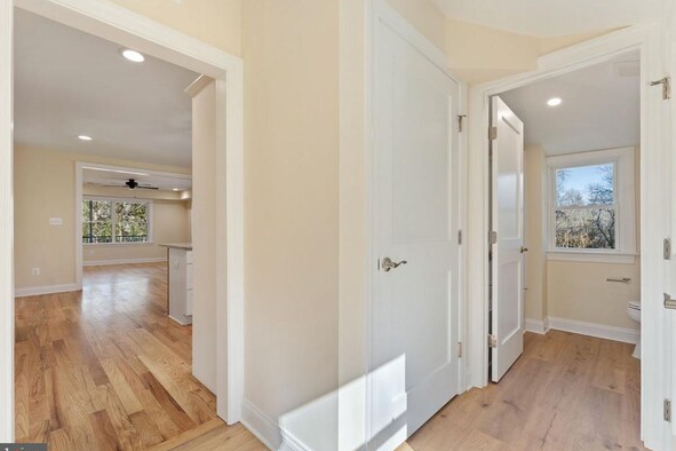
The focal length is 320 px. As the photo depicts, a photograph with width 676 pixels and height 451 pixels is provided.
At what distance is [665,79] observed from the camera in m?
1.50

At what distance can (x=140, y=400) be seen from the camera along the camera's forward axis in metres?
2.02

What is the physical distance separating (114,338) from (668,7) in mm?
4523

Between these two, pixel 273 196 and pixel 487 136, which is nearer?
pixel 273 196

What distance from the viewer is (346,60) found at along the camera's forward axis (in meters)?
1.28

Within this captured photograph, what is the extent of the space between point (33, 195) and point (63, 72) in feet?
12.2

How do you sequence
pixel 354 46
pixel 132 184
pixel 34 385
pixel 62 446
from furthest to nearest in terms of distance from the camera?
pixel 132 184 > pixel 34 385 > pixel 62 446 > pixel 354 46

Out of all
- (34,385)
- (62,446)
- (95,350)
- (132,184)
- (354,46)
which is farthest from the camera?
(132,184)

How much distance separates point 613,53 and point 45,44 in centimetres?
366

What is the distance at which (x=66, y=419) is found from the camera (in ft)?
5.88

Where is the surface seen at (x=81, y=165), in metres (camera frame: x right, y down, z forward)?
(-4.62, -1.09, 5.63)

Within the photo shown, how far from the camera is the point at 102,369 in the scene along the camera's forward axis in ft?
8.00

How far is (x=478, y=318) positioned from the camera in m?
2.18

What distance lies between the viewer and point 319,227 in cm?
135

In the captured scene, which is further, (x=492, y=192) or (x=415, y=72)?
(x=492, y=192)

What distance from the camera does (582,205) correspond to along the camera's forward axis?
3647 mm

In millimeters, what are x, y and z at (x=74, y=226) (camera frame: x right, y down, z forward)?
(-4666, 7, 5538)

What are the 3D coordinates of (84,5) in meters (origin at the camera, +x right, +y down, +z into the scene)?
(-1.00, -0.87, 1.23)

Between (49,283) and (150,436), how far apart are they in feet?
17.3

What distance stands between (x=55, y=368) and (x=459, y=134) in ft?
11.4

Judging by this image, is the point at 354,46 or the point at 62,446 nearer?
the point at 354,46

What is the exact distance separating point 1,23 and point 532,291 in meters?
4.23

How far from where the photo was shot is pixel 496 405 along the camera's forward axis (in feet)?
6.52
